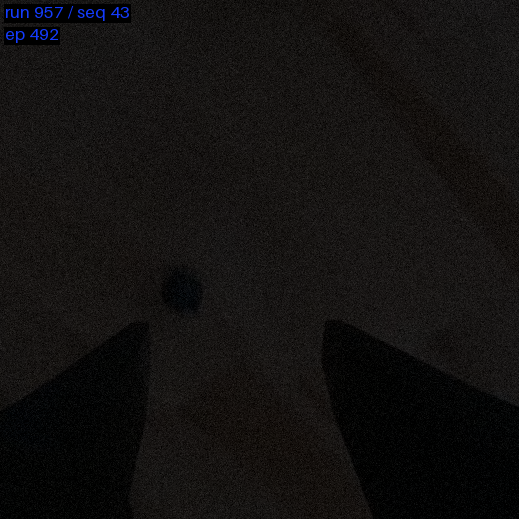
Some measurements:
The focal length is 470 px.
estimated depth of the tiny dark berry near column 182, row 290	16.6 centimetres.
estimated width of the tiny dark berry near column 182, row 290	1.5 centimetres.
